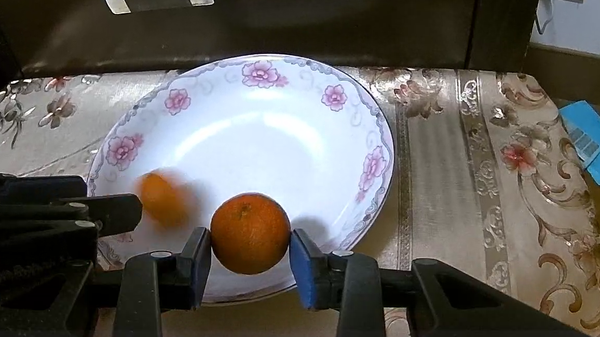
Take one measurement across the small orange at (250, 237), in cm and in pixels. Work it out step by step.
Physical size ~ 3.0 cm
Edge pixels: (250, 193), (250, 274)
Apparent size = 274 - 193 = 81 px
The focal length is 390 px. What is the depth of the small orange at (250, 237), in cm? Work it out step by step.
Distance from the camera = focal length * physical size / apparent size = 390 * 3.0 / 81 = 14.4 cm
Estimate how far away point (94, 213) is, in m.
0.150
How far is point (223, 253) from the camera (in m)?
0.136
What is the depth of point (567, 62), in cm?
54.8
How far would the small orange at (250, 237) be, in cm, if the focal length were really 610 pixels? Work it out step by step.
Distance from the camera = focal length * physical size / apparent size = 610 * 3.0 / 81 = 22.6 cm
